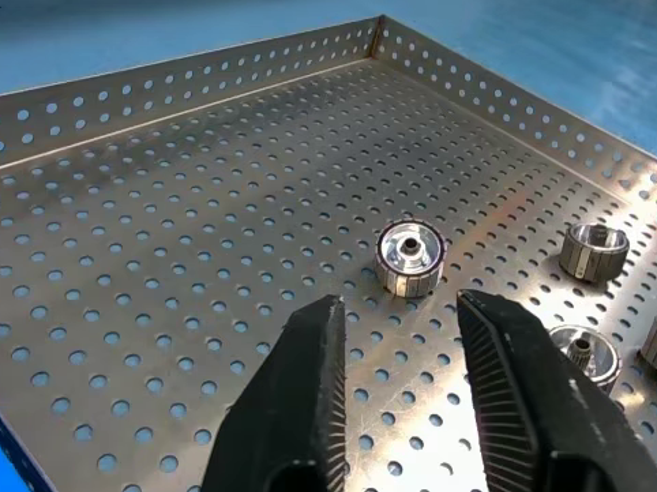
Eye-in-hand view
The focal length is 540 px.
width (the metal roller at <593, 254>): 0.04 meters
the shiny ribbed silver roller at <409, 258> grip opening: 0.03 meters
